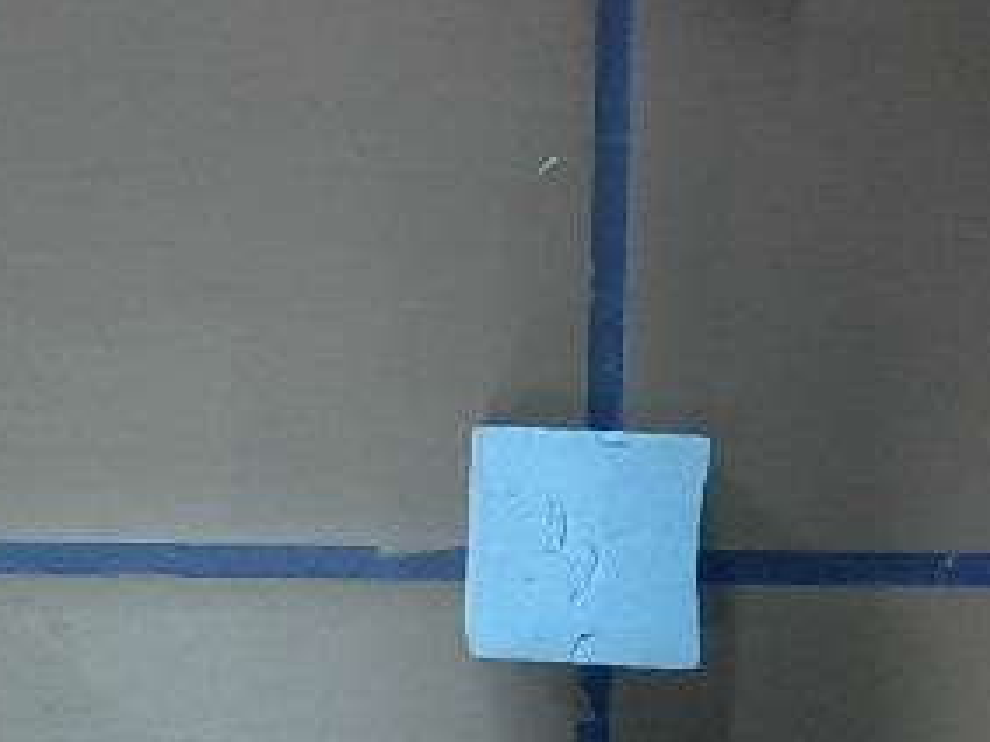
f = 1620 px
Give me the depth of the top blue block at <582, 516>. Somewhere near 41.2 centimetres.
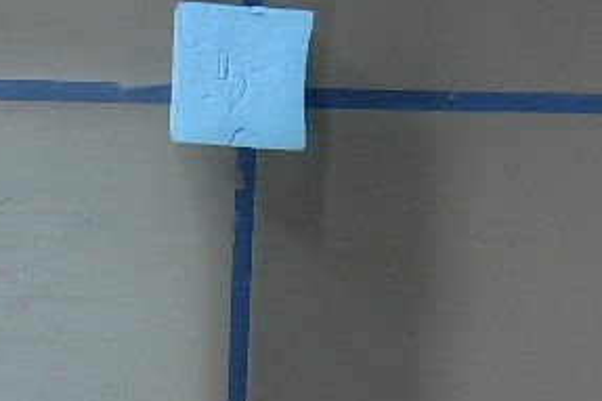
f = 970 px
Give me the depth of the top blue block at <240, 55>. Somewhere near 41.8 centimetres.
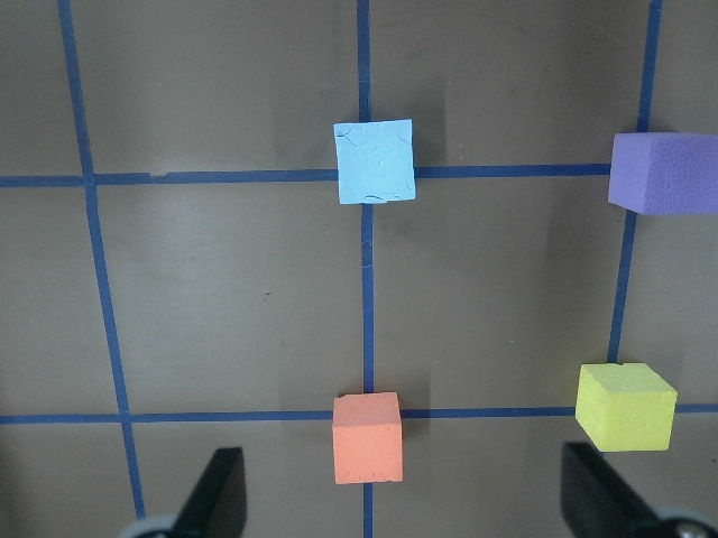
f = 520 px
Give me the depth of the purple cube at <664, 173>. Somewhere near 39.4 centimetres.
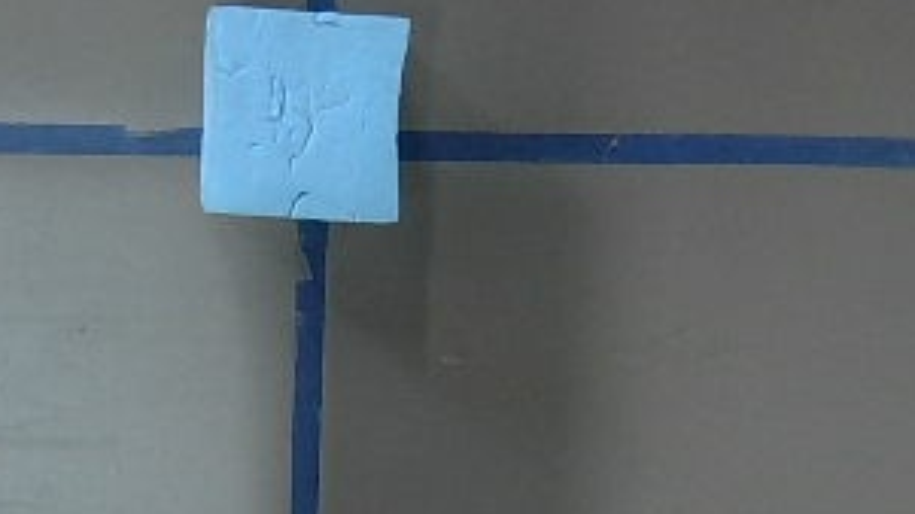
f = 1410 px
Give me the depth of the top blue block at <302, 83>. Somewhere near 41.2 centimetres.
